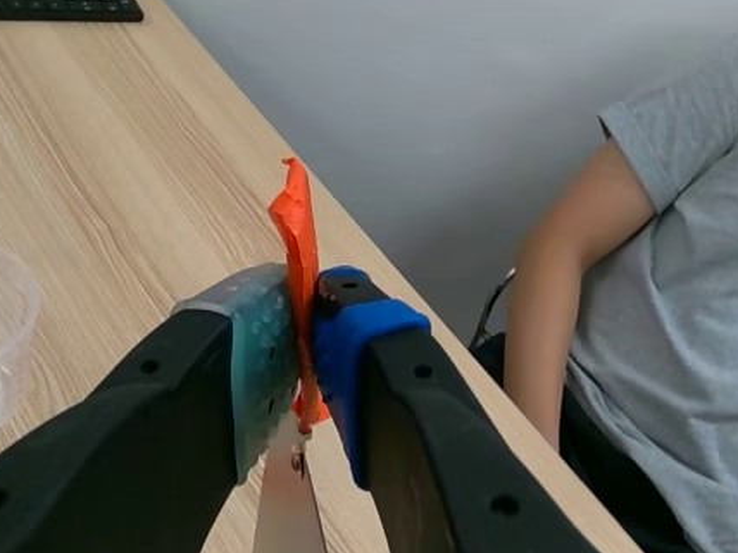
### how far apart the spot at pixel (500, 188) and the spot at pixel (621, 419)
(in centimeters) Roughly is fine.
Just about 42 cm.

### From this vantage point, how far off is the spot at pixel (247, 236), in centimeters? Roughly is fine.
The spot at pixel (247, 236) sits about 57 cm away.

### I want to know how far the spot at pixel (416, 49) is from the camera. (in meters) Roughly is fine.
0.89 m.

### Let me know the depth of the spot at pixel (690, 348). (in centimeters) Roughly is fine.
About 71 cm from the camera.

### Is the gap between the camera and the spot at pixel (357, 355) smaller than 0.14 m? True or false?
true

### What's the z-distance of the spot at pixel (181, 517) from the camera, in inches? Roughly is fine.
4 in.

